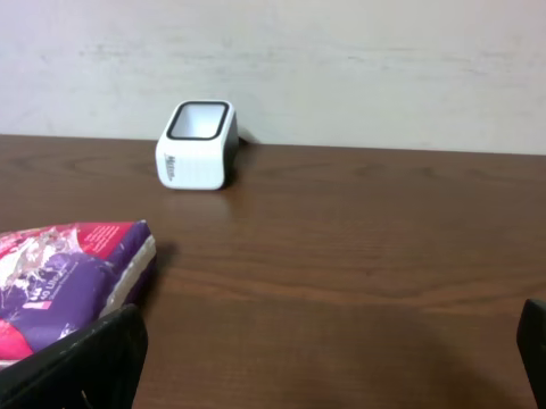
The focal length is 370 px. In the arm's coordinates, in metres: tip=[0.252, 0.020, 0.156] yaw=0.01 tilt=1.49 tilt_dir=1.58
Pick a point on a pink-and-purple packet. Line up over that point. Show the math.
Pink-and-purple packet: pixel (55, 274)
Spot straight below the gripper: below the picture
Offset right in the picture ≈ -0.197 m
Offset up in the picture ≈ 0.136 m
Picture right, in the arm's axes = (cos(yaw), sin(yaw)) = (cos(0.01), sin(0.01)) = (1.000, 0.010)
Picture up, in the arm's axes = (-sin(yaw), cos(yaw)) = (-0.010, 1.000)
Move = offset right × picture right + offset up × picture up = -0.197 × (1.000, 0.010) + 0.136 × (-0.010, 1.000) = (-0.198, 0.134) m
New position = tip + move = (0.252, 0.020) + (-0.198, 0.134) = (0.054, 0.154) m
Length of the move = √((-0.198)² + 0.134²) = 0.239 m
Lined up before the move (within 0.02 m)? 0.239 ≥ 0.02, so no
